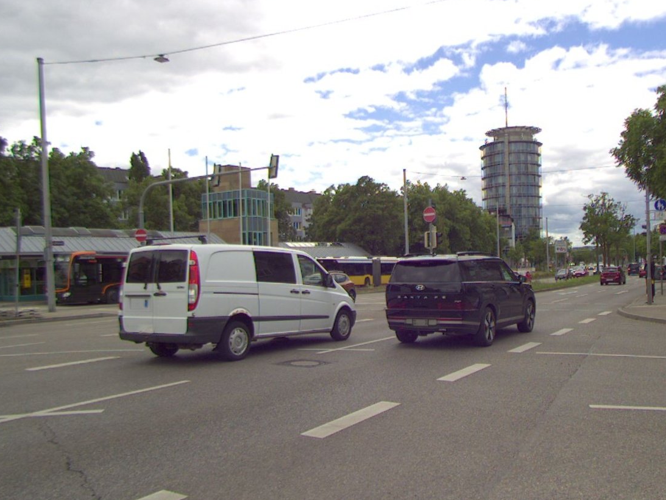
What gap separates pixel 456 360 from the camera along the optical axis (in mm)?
8880

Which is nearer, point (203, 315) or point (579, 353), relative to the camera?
point (579, 353)

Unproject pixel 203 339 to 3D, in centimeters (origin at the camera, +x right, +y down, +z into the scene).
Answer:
(-199, 134, 955)

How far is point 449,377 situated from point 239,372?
2.86 metres

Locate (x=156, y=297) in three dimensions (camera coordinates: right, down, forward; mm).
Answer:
(-2491, 658, 8893)

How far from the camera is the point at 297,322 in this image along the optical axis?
11610mm

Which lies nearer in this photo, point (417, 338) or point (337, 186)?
point (417, 338)

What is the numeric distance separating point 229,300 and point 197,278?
0.75 meters

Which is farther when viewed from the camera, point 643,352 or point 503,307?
point 503,307

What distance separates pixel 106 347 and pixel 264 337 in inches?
154

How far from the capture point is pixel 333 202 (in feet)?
264

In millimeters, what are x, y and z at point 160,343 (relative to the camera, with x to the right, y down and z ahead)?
(-2548, 1356, 9267)

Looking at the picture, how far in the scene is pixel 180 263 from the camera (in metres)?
9.36

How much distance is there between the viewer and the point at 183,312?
926 cm

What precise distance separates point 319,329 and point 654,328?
7217mm

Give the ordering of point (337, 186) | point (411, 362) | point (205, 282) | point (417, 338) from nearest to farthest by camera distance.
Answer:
point (411, 362), point (205, 282), point (417, 338), point (337, 186)

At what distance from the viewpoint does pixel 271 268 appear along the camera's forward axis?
36.2 ft

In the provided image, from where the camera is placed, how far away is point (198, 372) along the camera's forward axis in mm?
8444

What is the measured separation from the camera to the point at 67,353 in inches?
429

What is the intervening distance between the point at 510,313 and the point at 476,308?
205 cm

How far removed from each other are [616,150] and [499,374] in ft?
112

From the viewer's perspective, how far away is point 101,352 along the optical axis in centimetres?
1093

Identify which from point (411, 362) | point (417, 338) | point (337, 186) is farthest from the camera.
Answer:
point (337, 186)
